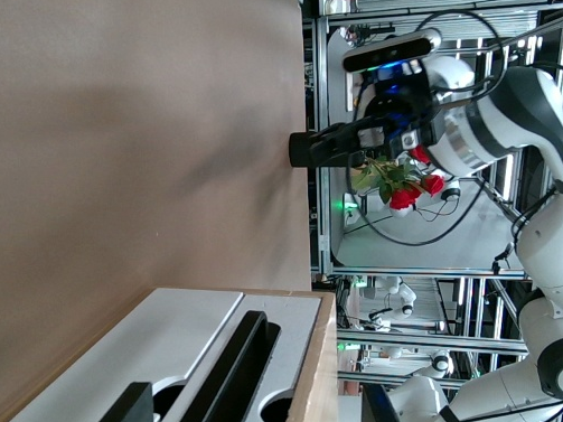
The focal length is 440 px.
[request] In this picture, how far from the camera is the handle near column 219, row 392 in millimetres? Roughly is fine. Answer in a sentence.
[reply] The distance from the camera to the handle near column 219, row 392 is 260 mm.
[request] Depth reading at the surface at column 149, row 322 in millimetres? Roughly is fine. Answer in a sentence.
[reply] The distance between the camera and the surface at column 149, row 322 comes out to 410 mm.
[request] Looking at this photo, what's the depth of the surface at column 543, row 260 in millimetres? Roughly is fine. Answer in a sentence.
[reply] The surface at column 543, row 260 sits 636 mm from the camera.
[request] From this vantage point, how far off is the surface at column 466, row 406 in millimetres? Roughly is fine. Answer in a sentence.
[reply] The surface at column 466, row 406 is at a depth of 849 mm.
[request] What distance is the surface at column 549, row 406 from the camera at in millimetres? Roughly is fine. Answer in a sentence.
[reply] Measured from the camera, the surface at column 549, row 406 is 768 mm away.
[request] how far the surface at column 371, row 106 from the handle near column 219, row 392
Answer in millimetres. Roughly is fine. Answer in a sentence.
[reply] Between the surface at column 371, row 106 and the handle near column 219, row 392, the distance is 451 mm.
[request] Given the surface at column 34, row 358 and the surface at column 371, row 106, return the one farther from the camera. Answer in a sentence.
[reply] Of the surface at column 34, row 358 and the surface at column 371, row 106, the one farther from the camera is the surface at column 371, row 106.
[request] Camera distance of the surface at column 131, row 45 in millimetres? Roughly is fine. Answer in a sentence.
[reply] The surface at column 131, row 45 is at a depth of 455 mm.
